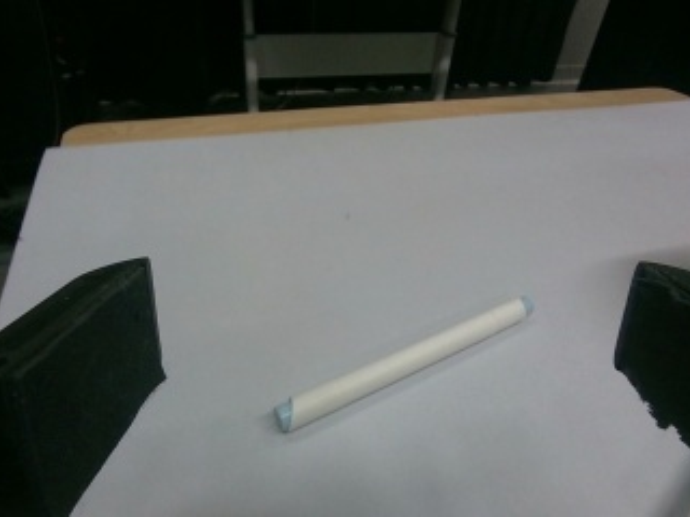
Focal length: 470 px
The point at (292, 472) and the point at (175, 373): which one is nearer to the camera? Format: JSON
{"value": "point at (292, 472)"}
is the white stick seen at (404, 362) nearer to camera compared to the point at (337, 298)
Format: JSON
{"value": true}
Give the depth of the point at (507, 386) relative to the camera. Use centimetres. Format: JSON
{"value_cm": 21.8}
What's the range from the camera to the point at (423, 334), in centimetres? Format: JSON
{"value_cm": 24.1}
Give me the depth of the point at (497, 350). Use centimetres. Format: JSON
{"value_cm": 23.5}
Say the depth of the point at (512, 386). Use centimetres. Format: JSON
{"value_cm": 21.8}
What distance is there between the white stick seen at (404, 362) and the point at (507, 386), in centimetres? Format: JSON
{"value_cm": 5.0}
